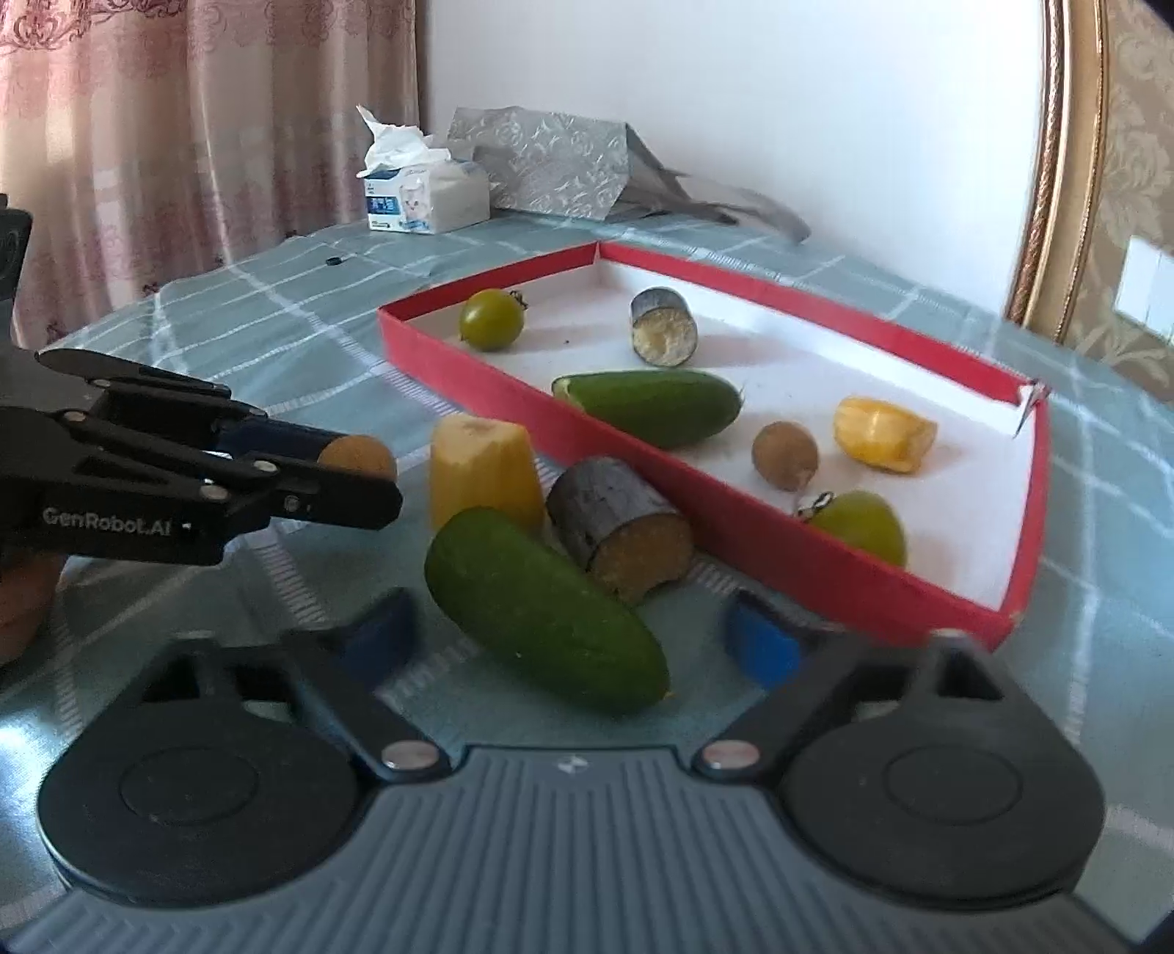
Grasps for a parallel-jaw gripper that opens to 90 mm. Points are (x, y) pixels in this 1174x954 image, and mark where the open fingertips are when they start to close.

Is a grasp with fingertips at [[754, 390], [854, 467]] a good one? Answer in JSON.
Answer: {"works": false, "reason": "slips"}

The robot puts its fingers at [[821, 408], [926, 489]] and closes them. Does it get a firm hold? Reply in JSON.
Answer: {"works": true}

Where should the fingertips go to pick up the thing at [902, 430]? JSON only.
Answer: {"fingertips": [[827, 404], [927, 492]]}

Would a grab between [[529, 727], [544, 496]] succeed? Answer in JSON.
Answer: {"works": true}

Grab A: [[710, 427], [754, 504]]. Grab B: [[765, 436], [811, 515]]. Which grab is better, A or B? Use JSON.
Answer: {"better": "B", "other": "slips"}

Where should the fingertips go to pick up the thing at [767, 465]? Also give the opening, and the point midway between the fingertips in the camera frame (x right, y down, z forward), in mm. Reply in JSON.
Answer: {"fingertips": [[748, 446], [817, 502]], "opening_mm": 40, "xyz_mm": [83, 4, 205]}

